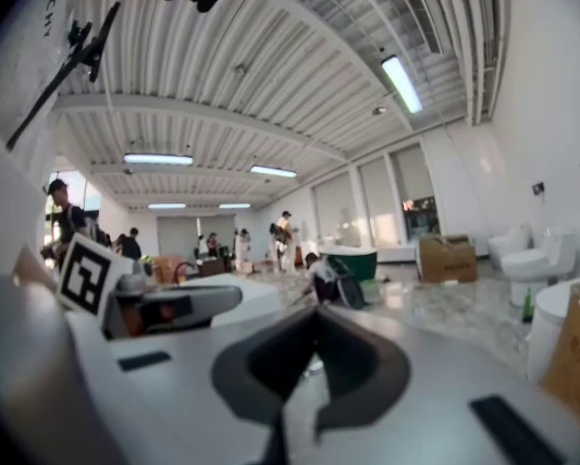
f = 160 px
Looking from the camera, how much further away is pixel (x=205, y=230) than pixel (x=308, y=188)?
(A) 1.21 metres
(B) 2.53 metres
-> A
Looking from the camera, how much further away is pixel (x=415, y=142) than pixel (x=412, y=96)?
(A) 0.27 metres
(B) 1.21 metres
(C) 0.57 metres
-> B
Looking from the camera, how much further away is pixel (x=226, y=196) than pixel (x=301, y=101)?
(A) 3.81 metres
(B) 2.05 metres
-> A
